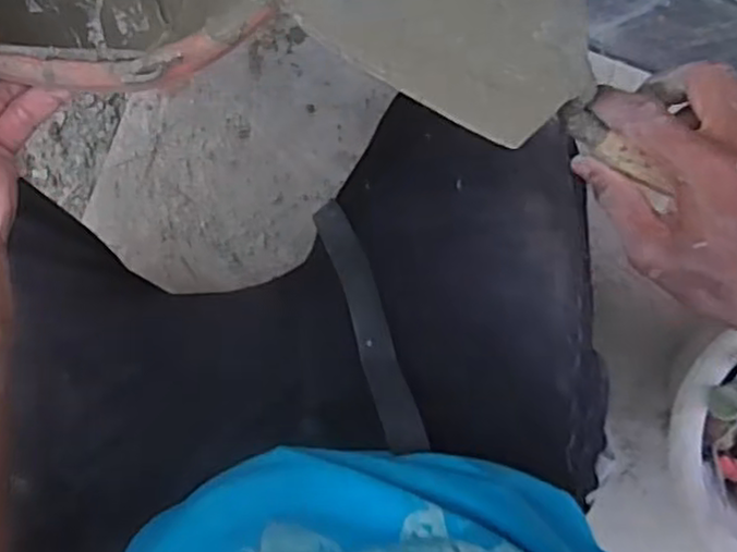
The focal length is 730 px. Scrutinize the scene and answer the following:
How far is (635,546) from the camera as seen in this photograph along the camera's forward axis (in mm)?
828

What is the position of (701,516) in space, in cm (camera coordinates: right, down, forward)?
(23.8, 17.3, 65.3)

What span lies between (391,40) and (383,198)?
22.2 cm

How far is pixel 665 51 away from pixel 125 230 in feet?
1.719

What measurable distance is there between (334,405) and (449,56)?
0.812 ft

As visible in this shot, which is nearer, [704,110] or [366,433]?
[704,110]

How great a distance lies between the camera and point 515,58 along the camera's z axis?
35.9 centimetres

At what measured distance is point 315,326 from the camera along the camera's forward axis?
19.90 inches

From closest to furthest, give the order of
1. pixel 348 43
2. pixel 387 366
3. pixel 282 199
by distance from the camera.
pixel 348 43 → pixel 387 366 → pixel 282 199

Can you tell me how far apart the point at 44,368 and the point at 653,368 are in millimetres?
594

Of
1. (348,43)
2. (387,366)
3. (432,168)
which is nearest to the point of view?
(348,43)

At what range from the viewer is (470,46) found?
355 millimetres

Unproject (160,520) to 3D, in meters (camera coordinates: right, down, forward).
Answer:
(-0.115, 0.132, 0.407)

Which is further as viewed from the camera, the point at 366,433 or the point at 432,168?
the point at 432,168

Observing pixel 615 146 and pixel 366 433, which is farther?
pixel 366 433

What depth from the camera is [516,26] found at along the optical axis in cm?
36.0

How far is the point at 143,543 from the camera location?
0.396 m

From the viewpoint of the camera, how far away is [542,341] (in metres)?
0.541

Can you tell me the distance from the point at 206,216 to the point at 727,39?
18.44 inches

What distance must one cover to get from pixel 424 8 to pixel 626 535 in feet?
2.092

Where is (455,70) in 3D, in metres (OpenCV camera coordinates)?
(0.039, -0.099, 0.353)

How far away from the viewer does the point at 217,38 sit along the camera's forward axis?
1.065 ft

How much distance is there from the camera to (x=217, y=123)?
2.324 feet
